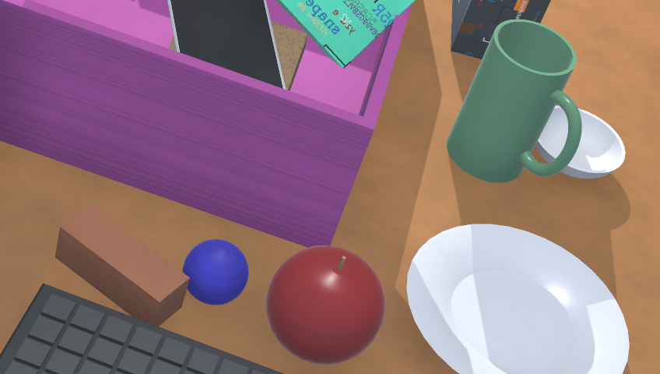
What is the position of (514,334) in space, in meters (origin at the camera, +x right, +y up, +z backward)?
(0.128, -0.102, -0.884)

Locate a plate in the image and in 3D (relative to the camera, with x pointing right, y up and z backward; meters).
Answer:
(514, 305), at (0.130, -0.084, -0.904)

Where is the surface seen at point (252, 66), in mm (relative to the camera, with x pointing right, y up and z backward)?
(-56, 87, -922)

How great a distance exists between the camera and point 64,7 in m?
1.012

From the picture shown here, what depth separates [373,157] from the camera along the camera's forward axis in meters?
0.985

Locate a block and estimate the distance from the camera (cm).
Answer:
[121,266], 80.2 cm

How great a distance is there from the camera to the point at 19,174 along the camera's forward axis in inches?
34.49

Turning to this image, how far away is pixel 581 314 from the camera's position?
2.985ft

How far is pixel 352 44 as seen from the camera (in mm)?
916

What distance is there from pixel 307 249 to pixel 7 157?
9.08 inches

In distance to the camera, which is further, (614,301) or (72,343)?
(614,301)

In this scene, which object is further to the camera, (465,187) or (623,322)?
(465,187)

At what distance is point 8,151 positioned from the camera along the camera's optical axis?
34.99 inches

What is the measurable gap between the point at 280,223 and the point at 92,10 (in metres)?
0.262

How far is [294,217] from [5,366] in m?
0.230

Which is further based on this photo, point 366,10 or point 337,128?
point 366,10

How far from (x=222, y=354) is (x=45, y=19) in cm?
24.2

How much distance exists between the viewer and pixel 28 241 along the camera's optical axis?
835 millimetres

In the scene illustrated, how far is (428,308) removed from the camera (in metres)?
0.869
